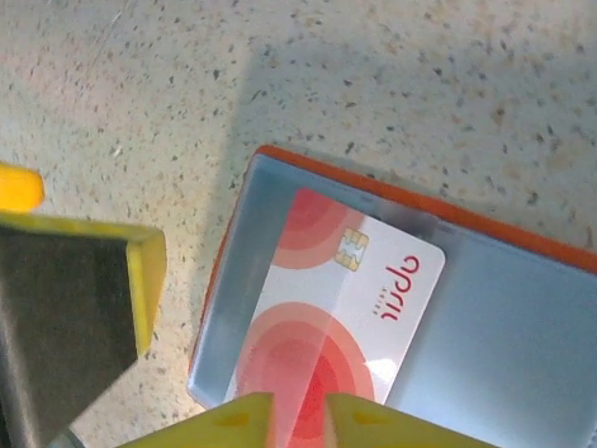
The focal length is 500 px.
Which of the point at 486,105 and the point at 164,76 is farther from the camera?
the point at 164,76

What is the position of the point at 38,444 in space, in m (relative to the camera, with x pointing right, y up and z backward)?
(-0.064, -0.054, -0.119)

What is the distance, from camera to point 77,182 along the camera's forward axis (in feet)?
0.853

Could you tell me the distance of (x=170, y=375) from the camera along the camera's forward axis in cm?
20.9

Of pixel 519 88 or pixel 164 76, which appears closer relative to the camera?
pixel 519 88

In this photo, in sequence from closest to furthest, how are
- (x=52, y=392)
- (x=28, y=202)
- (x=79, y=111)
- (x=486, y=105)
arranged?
(x=52, y=392), (x=486, y=105), (x=28, y=202), (x=79, y=111)

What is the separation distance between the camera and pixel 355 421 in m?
0.077

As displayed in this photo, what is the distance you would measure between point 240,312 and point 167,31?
0.134 m

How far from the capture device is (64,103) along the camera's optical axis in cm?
27.3

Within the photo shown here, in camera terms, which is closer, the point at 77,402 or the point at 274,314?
the point at 77,402

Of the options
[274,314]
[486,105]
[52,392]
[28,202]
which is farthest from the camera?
[28,202]

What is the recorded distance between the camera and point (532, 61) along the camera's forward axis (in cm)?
13.4

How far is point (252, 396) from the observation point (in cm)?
8.8

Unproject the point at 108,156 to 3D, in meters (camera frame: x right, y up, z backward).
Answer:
(-0.094, 0.033, -0.245)

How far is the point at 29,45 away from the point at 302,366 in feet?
0.881

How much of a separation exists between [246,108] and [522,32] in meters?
0.100

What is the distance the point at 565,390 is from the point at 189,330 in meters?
0.140

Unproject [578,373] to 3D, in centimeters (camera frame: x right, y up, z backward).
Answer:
(6.3, -3.4, -11.1)

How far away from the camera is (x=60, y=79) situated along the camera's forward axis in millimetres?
276

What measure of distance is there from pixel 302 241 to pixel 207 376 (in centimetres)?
6.5

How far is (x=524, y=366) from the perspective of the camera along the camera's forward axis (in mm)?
118

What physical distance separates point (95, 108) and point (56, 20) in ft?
0.238

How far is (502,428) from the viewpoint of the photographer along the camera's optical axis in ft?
0.394
